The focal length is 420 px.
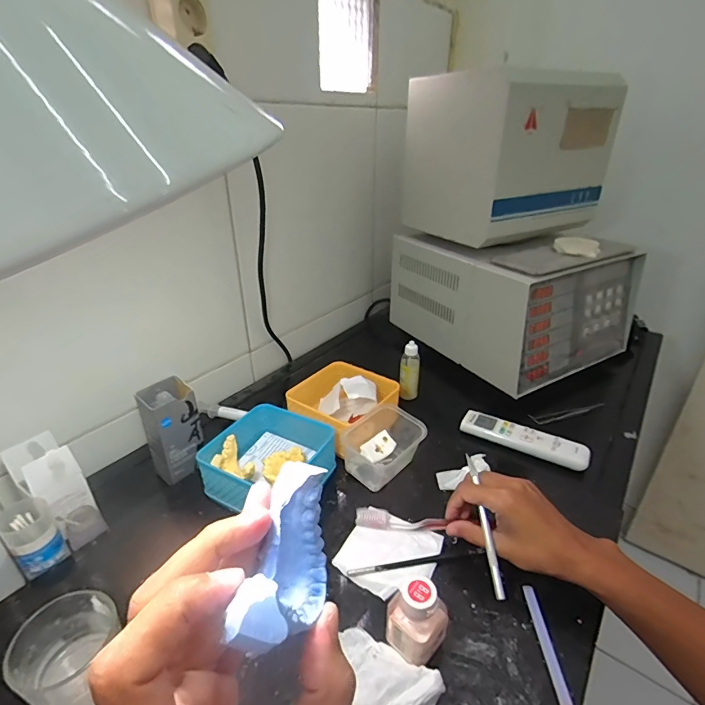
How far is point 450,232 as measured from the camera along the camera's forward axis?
0.739 m

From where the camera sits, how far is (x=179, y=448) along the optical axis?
53.6 centimetres

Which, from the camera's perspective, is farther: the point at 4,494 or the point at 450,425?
the point at 450,425

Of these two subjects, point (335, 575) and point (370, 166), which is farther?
point (370, 166)

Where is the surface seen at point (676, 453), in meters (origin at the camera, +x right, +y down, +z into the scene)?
(0.870, 0.270, 1.121)

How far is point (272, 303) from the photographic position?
0.972m

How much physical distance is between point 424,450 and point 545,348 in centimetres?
28.8

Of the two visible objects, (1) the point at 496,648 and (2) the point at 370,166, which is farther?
(2) the point at 370,166

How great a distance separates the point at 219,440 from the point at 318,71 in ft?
2.046

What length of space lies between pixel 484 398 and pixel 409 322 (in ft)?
0.752

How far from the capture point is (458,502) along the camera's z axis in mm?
439

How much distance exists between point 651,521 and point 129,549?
137.0 centimetres

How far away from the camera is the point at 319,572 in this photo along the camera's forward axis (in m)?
0.181

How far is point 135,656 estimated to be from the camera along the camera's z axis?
4.70 inches

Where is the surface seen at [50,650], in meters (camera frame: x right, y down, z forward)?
(-0.231, 0.228, 0.319)

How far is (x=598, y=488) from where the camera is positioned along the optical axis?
1.814 feet

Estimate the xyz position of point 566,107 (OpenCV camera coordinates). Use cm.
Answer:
(31.3, -35.9, 61.1)

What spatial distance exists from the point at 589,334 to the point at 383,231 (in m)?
0.480

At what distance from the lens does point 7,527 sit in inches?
16.72

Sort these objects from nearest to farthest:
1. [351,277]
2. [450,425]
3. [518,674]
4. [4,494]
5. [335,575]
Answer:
1. [518,674]
2. [335,575]
3. [4,494]
4. [450,425]
5. [351,277]

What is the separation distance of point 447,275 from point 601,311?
0.288 m

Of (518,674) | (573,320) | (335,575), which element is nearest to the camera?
(518,674)

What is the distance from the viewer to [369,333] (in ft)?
3.398
